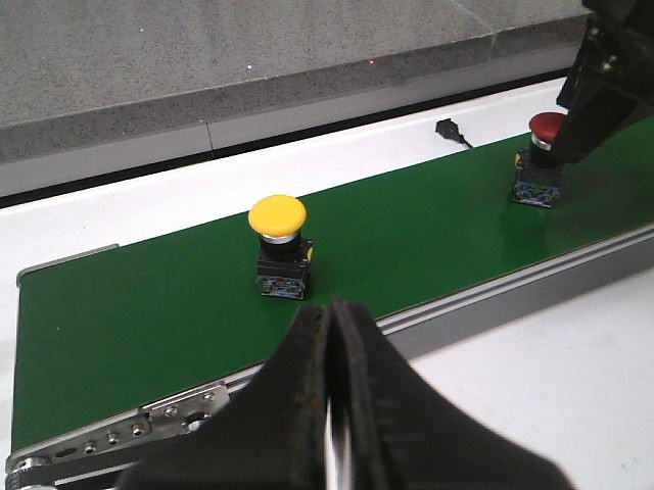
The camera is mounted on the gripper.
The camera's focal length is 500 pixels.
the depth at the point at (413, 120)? 66.1 centimeters.
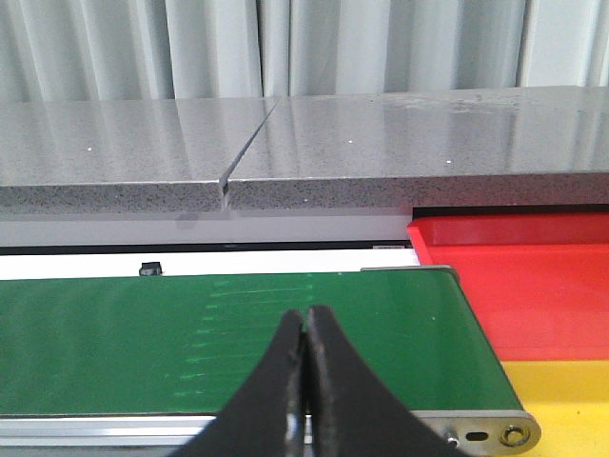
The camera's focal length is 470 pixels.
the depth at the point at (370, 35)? 107.8 centimeters.
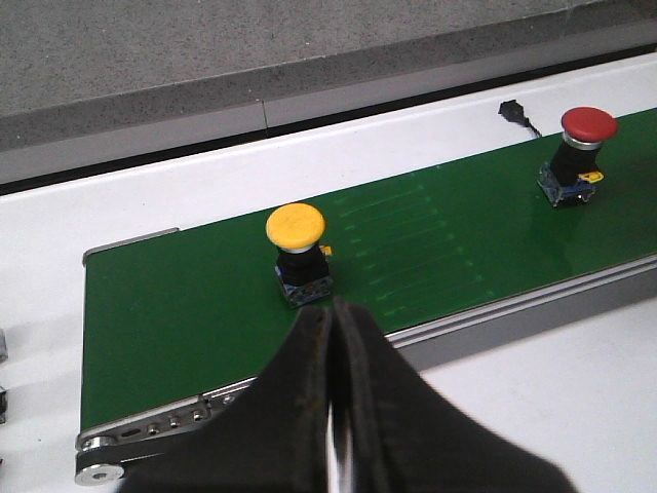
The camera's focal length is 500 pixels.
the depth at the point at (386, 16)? 59.2 centimeters.
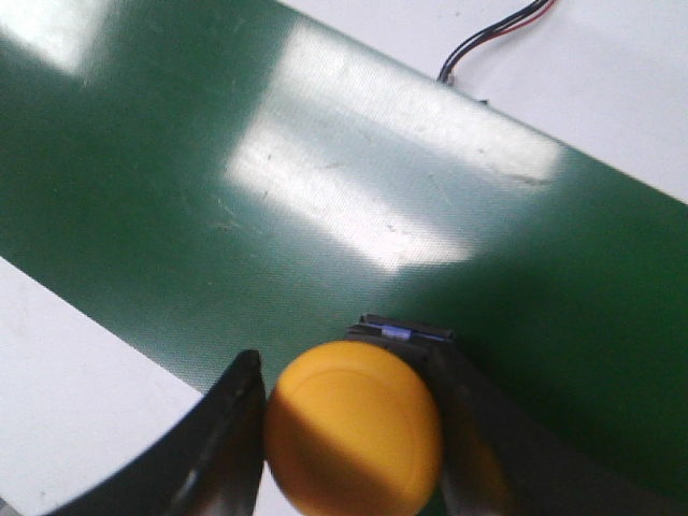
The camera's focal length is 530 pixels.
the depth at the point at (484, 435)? 7.9 centimeters.
